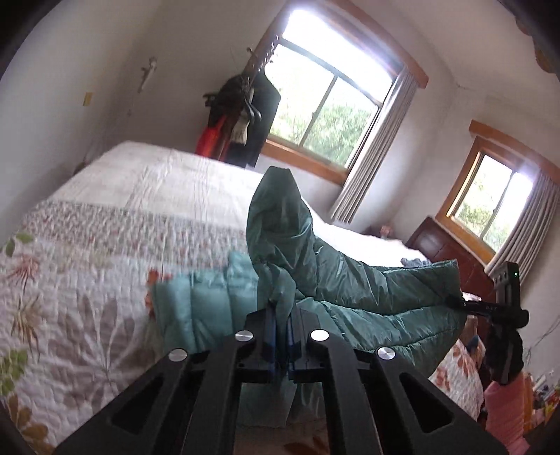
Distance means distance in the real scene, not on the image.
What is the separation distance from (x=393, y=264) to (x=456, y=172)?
170.1cm

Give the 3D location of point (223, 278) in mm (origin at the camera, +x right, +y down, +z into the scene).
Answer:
(-92, 66, 347)

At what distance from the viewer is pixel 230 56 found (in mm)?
1231

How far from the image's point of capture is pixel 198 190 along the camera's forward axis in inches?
26.64

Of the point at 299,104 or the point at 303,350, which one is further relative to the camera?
the point at 299,104

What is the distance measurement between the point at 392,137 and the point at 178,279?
2.46 meters

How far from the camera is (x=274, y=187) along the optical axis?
136mm

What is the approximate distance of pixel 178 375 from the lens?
51 millimetres

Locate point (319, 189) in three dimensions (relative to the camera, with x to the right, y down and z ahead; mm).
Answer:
(428, -527, 2213)

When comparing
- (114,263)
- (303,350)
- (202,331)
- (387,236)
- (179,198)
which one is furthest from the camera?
(387,236)

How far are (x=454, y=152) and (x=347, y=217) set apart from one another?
188.6 cm

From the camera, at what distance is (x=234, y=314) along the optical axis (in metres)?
0.26

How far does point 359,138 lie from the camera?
215.4 cm

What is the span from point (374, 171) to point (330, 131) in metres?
0.66

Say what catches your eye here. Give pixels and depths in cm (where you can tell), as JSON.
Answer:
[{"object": "teal puffer jacket", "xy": [354, 284]}, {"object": "bed", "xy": [104, 217], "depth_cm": 36.6}]

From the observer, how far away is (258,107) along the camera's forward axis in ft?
4.51

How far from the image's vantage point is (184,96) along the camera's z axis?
1305 millimetres

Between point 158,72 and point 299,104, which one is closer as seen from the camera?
point 158,72
